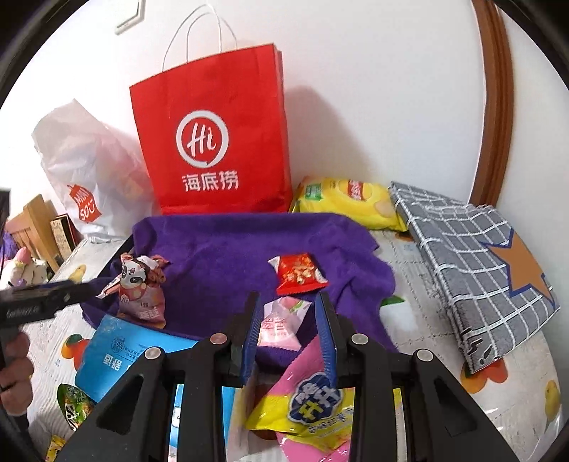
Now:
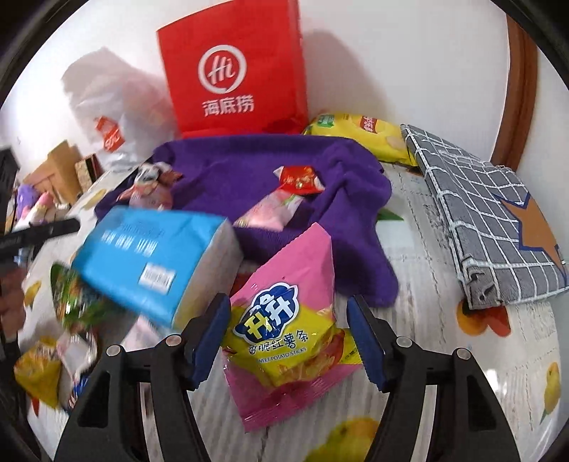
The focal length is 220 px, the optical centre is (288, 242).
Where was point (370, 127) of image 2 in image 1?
[358, 194]
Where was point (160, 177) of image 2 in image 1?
[148, 277]
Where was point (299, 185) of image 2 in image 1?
[300, 280]
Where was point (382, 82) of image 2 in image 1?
[365, 139]
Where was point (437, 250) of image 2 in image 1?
[437, 322]
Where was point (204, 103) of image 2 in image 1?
[184, 177]
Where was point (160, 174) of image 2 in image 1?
[148, 273]
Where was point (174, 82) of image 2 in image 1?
[149, 152]
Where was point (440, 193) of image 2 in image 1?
[438, 268]
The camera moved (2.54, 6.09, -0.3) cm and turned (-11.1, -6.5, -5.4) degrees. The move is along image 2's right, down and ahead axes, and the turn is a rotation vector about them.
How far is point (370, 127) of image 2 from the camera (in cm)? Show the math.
Match in image 1: (358, 194)
Lens distortion: too large to triangulate
Depth by eye ≈ 30.8 cm
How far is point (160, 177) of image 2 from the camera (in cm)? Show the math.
Match in image 1: (148, 277)
Lens distortion: too large to triangulate
Depth by eye ≈ 22.6 cm
